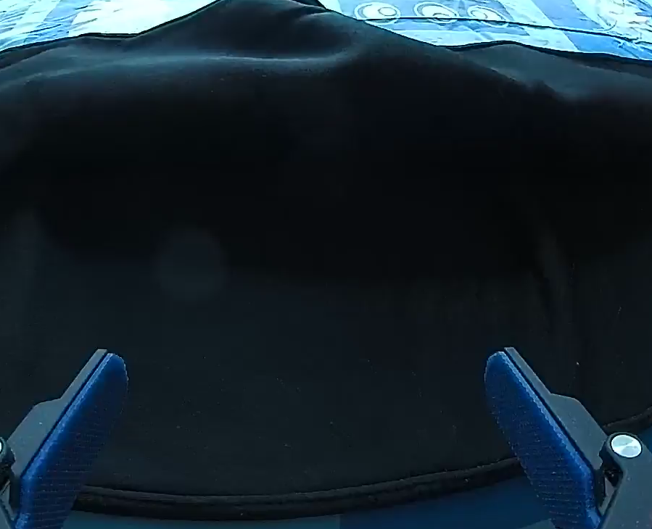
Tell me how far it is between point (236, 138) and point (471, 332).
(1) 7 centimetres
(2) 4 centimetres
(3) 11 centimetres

(3)

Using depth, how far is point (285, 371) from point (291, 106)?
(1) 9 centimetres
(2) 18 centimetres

(1)

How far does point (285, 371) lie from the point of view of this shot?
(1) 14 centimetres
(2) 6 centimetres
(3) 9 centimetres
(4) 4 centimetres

(1)

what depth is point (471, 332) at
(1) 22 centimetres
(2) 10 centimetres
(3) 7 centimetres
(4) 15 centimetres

(4)

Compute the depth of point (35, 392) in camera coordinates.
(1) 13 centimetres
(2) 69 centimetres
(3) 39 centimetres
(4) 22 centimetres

(1)

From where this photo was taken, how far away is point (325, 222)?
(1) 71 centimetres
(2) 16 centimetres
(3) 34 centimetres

(2)

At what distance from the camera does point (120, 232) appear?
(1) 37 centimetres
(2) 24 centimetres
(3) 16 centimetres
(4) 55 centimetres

(3)

